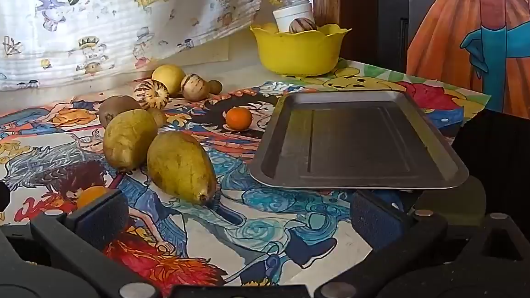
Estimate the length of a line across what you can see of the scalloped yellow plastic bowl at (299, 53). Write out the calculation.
True span ≈ 17.2 cm
Edges: (257, 50), (340, 50)
Span in the image = 340 − 257 = 83 px
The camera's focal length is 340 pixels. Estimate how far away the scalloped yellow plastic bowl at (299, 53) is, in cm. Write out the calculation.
Distance from the camera = focal length × true span ÷ span in the image = 340 × 17.2 ÷ 83 = 70.5 cm
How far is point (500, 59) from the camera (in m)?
0.697
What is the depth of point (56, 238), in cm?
7.0
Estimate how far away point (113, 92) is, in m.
0.605
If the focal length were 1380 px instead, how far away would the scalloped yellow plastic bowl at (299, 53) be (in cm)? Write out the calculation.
Distance from the camera = focal length × true span ÷ span in the image = 1380 × 17.2 ÷ 83 = 286.0 cm
